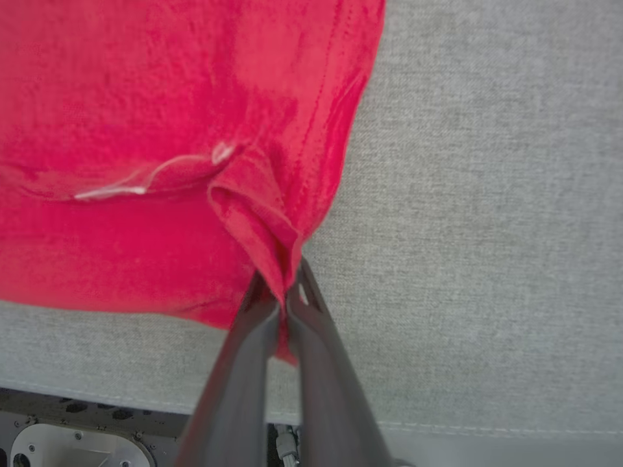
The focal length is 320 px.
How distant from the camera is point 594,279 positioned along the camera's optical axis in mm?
130

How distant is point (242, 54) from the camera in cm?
10.9

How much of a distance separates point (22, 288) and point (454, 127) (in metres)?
0.18

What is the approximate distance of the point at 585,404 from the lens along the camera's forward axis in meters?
0.14

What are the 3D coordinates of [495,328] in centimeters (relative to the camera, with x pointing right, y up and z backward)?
(7.0, -3.6, -13.0)

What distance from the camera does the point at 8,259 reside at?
0.12 meters

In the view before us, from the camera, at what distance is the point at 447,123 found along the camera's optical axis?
0.395 feet

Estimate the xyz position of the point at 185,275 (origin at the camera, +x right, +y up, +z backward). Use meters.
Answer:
(-0.049, -0.017, -0.120)

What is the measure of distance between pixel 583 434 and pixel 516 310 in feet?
0.21

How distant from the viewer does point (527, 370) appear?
0.435ft

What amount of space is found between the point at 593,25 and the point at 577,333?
0.12 m

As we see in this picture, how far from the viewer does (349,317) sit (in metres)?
0.13

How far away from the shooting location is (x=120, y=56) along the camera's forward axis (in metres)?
0.11

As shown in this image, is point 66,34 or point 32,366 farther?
point 32,366

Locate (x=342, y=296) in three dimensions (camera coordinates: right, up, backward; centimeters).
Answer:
(1.2, -2.4, -12.6)

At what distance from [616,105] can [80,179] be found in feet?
0.66

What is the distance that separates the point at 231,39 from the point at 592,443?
21.6 centimetres

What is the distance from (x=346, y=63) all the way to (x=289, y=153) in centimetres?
3.7

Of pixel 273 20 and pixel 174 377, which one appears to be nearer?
pixel 273 20

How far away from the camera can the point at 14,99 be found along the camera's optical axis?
10.8 cm
